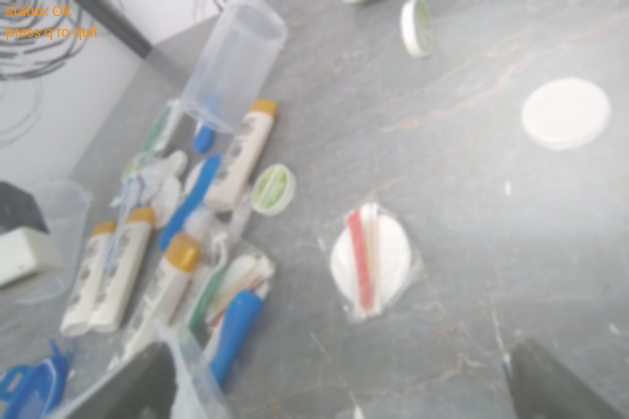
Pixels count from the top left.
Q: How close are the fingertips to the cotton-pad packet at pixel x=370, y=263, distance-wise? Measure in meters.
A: 0.140
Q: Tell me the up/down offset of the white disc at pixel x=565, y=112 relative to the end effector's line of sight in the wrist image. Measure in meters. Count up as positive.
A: 0.016
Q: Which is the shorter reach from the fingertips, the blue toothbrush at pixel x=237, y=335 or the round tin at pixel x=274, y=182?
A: blue toothbrush
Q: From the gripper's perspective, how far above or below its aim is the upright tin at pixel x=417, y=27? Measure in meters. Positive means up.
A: 0.047
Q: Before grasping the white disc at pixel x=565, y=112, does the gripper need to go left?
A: no
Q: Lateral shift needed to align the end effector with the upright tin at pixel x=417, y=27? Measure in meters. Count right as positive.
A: 0.060
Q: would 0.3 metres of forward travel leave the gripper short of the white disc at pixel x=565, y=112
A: no
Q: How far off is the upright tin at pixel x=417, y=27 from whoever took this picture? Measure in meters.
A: 0.298
